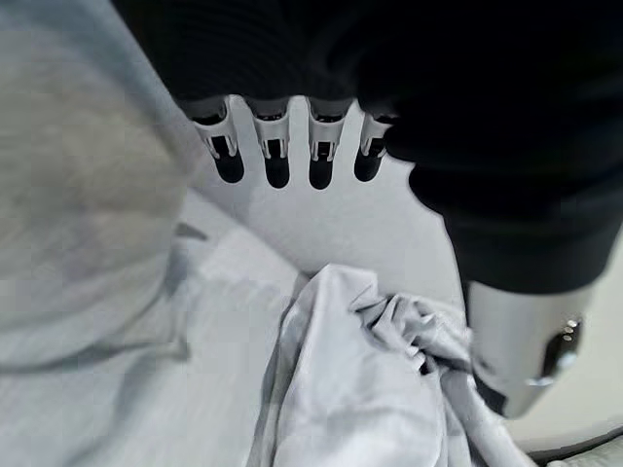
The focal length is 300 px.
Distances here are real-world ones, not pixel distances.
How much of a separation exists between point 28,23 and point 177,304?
16.0 cm

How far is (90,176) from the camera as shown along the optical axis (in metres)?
0.142

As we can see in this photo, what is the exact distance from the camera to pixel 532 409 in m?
0.596

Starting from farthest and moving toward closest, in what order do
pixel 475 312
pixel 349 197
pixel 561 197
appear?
pixel 349 197 → pixel 475 312 → pixel 561 197

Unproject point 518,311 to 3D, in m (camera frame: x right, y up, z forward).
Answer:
(0.043, -0.013, 0.066)

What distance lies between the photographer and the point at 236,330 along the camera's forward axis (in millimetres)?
238

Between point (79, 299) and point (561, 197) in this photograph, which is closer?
point (561, 197)

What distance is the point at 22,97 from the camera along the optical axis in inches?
4.39

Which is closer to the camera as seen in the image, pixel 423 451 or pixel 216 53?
pixel 216 53

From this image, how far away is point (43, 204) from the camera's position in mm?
131

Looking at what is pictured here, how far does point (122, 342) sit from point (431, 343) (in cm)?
33.8

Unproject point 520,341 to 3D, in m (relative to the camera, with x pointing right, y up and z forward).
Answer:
(0.046, -0.021, 0.070)

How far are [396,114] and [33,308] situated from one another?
0.183m

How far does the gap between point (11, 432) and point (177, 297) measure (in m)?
0.103

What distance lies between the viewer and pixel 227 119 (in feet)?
0.380

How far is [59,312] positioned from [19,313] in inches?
0.61

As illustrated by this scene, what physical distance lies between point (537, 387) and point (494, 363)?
0.014 metres

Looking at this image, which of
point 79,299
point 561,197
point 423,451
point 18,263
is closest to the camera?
point 561,197

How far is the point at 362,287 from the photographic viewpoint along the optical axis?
1.228ft

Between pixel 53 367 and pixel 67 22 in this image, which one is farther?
pixel 53 367

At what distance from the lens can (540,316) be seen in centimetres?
6.5

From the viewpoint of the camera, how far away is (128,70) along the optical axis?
13.7cm

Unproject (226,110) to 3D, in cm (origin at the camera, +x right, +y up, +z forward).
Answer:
(-3.3, 5.1, 11.1)
